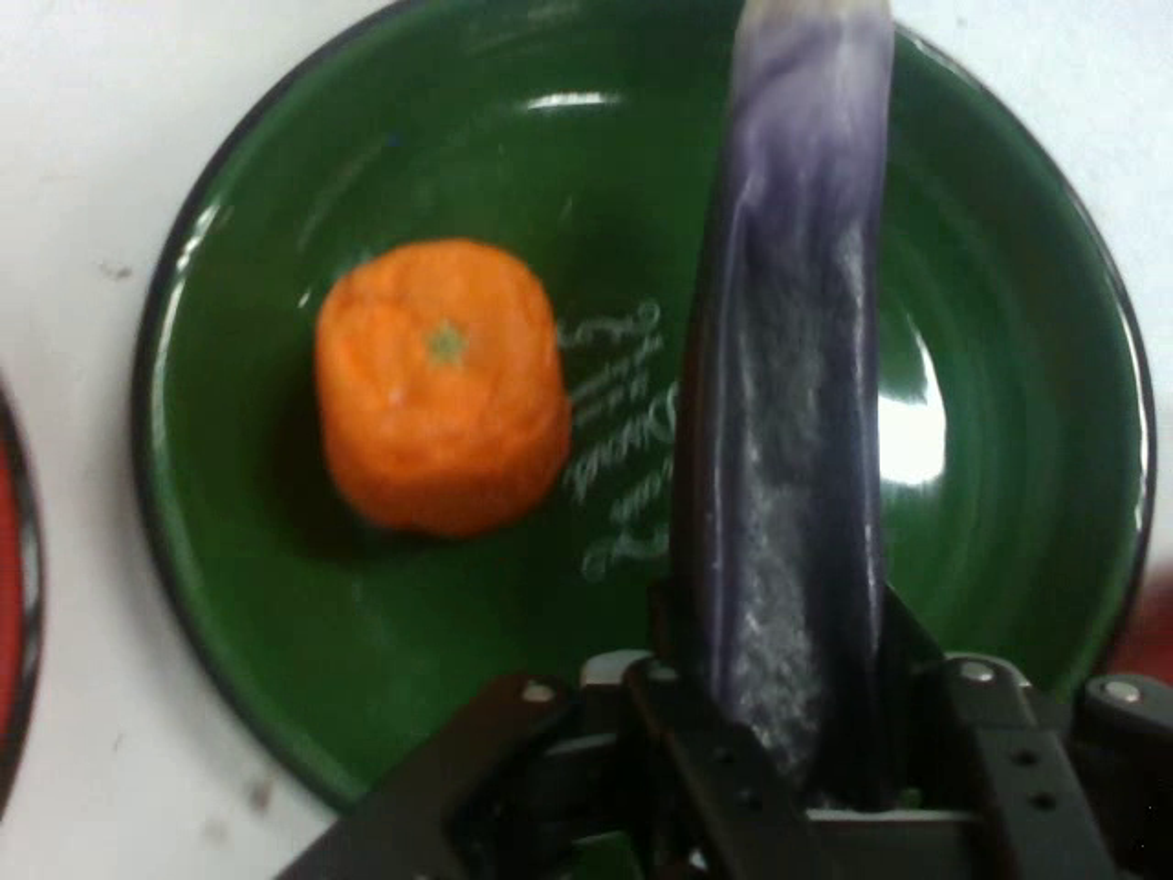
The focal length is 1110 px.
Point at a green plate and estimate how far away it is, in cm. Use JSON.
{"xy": [275, 605], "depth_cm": 24.1}
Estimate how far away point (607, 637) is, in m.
0.255
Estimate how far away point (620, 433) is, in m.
0.264
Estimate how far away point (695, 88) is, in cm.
27.8
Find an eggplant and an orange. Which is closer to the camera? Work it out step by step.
Eggplant: pixel (789, 422), depth ~ 16.3 cm
Orange: pixel (440, 385), depth ~ 21.8 cm
Compare the depths: 16.3 < 21.8
Closer to the camera: eggplant
